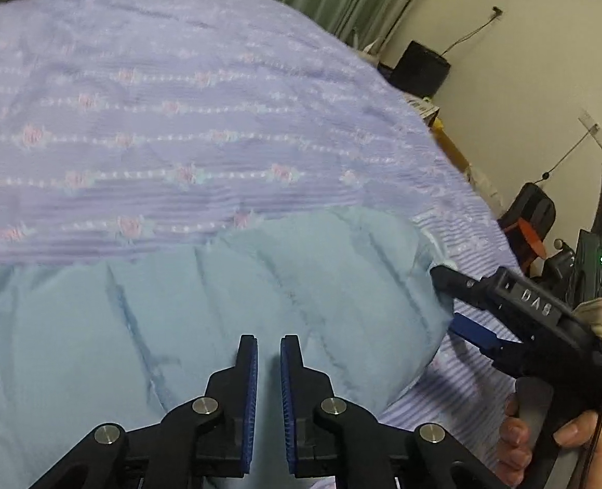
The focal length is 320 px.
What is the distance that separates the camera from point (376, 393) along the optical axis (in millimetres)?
153

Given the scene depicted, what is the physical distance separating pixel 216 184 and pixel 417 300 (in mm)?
165

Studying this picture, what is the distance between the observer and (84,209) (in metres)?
0.174

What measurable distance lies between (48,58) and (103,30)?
0.448ft

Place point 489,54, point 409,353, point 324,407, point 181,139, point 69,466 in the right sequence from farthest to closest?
point 489,54 → point 181,139 → point 409,353 → point 324,407 → point 69,466

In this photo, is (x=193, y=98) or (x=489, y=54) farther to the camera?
(x=489, y=54)

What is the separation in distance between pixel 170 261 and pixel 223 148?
0.443ft

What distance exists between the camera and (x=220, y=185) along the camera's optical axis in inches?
9.33

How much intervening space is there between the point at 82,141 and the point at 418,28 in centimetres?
250.2

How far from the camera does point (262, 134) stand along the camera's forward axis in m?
0.297

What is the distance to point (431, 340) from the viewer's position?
0.178 m

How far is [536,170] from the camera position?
1.482 metres

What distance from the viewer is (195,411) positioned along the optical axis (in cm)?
6.9

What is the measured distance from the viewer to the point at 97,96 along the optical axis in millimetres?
236

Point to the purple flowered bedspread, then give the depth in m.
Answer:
[148, 118], 0.248 m

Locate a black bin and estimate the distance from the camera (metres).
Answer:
(419, 66), 1.788 metres

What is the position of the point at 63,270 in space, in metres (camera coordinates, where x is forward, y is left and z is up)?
(0.146, 0.135, -0.013)

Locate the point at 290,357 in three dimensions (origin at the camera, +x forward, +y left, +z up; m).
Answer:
(0.100, 0.003, -0.037)

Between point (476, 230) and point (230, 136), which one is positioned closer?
point (230, 136)
